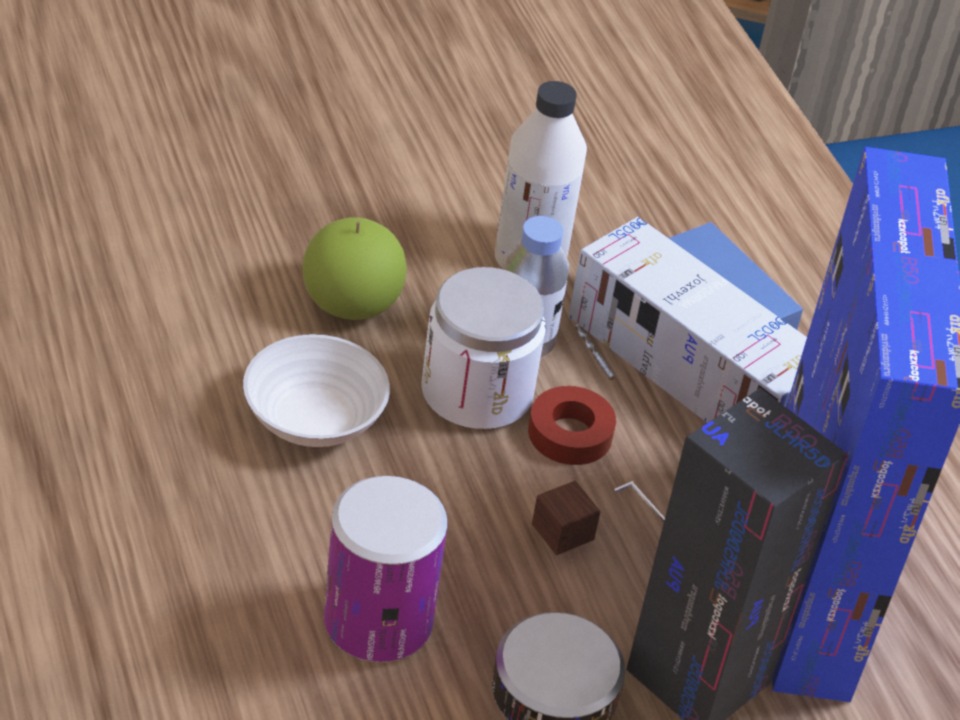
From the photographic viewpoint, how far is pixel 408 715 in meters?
1.301

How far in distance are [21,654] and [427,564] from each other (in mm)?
275

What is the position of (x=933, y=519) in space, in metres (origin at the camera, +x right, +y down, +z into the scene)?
(0.335, 0.118, 1.475)

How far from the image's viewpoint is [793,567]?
1.241 m

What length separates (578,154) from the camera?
154.7 cm

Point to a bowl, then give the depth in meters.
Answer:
(316, 389), 1.499 meters

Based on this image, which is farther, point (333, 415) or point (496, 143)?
point (496, 143)

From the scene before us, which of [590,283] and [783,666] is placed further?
[590,283]

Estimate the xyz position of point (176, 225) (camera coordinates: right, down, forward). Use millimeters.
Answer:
(-246, -109, 1621)

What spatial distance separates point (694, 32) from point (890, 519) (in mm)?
793

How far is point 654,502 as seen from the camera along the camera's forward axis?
1458 mm

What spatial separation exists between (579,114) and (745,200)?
174mm

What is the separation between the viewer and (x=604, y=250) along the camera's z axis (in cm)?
154.3

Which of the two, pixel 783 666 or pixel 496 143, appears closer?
pixel 783 666

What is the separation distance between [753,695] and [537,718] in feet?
0.514

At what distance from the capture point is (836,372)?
4.193ft

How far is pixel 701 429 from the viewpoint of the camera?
119.2 centimetres

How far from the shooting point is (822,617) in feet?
4.224
